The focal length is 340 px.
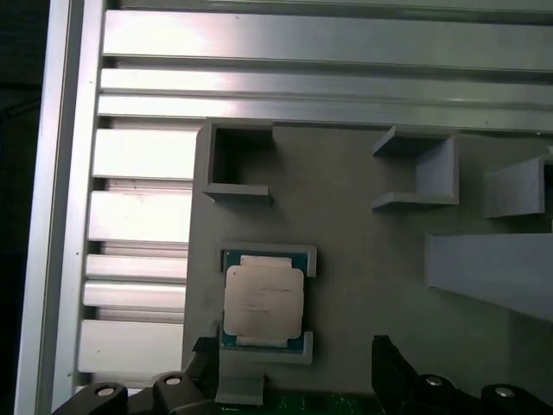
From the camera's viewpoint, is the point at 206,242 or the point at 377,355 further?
the point at 206,242

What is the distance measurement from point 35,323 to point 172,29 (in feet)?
0.672

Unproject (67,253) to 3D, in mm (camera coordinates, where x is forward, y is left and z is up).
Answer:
(212, 129, -27)

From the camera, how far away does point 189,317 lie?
0.660ft

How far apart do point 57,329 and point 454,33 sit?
315mm

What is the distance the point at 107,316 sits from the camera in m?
0.211

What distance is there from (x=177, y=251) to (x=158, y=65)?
0.123 metres

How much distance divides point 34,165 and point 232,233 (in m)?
1.159

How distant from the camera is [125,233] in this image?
21.3 cm

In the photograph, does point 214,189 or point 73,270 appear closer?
point 214,189

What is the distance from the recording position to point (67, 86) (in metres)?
0.220

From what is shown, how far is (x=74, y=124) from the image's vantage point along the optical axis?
21.8 centimetres

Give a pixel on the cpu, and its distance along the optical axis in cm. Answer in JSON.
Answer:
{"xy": [263, 301], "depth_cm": 18.8}

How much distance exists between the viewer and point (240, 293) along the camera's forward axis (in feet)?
0.617

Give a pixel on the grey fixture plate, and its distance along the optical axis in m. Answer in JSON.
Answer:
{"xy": [363, 259], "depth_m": 0.204}

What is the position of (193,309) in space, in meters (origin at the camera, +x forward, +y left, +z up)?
(0.201, 0.048, -0.058)

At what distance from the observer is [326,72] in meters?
0.221

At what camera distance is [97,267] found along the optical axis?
21.2cm

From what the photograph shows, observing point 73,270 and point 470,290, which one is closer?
point 470,290
